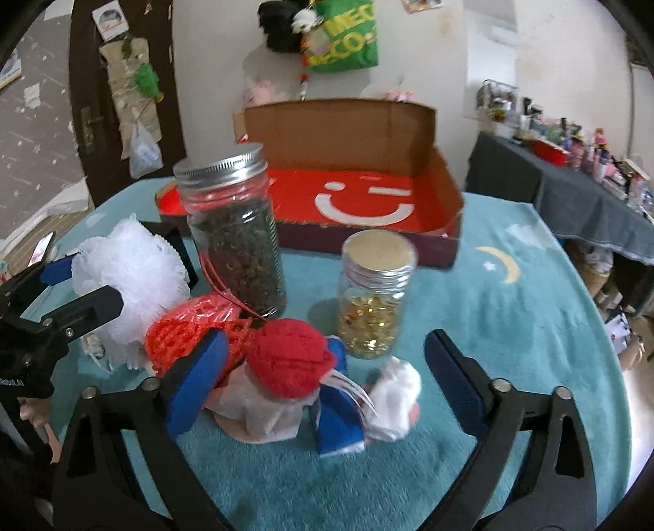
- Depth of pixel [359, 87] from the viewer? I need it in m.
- Maybe 1.024 m.
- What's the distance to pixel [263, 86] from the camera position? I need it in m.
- About 1.082 m from the camera.
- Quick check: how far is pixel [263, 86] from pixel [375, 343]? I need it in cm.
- Just about 139.9 cm.
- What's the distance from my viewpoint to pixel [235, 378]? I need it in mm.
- About 128 mm.
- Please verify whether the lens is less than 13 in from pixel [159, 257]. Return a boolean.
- True
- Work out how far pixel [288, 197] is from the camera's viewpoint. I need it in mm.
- Approximately 359 mm.
